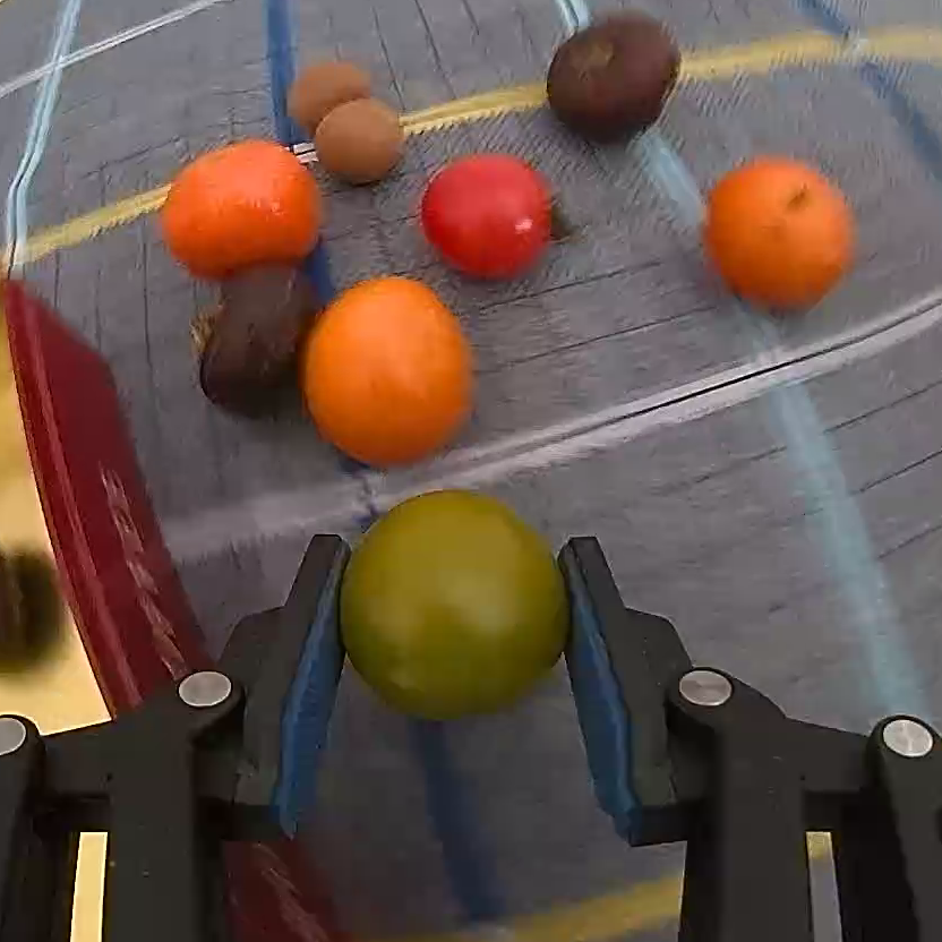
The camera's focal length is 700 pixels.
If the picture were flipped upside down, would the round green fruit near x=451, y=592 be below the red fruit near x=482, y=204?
no
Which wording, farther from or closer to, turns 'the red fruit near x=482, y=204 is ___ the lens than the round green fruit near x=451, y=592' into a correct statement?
farther from
